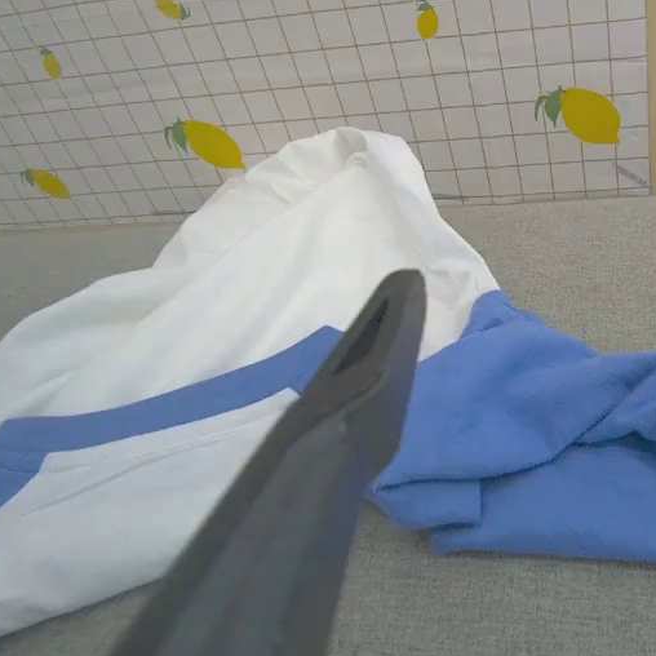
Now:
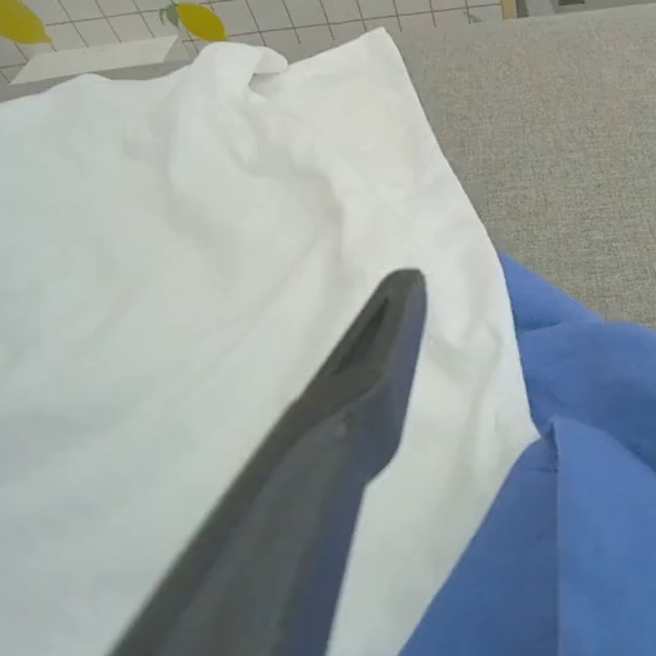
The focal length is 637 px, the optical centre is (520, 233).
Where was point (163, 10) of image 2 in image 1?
hidden
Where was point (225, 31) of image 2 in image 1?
hidden
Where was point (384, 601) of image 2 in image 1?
out of view
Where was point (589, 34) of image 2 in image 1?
out of view
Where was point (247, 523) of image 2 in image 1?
on the gripper
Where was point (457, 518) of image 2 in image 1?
out of view
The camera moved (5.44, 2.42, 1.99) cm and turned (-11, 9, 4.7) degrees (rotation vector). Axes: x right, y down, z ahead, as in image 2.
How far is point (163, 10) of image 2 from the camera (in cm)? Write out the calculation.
In image 1: hidden, so can't triangulate
Depth: about 86.9 cm
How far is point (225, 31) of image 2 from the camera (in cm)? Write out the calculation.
In image 1: hidden, so can't triangulate
Depth: about 89.7 cm
